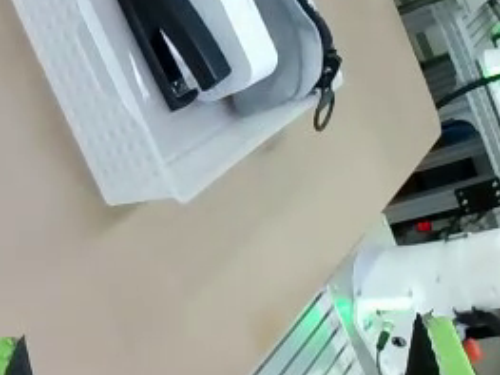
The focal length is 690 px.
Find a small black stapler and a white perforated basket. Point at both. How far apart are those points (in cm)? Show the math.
Small black stapler: at (160, 18), depth ≈ 53.5 cm
White perforated basket: at (143, 151), depth ≈ 43.7 cm
Offset in the image plane ≈ 10.2 cm
Depth offset = 53.5 - 43.7 = 9.8 cm
Straight-line distance = sqrt(offset in the image plane^2 + depth offset^2) = sqrt(10.2^2 + 9.8^2) = 14.1 cm
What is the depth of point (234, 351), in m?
0.547
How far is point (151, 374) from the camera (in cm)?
47.8
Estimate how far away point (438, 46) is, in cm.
193.8
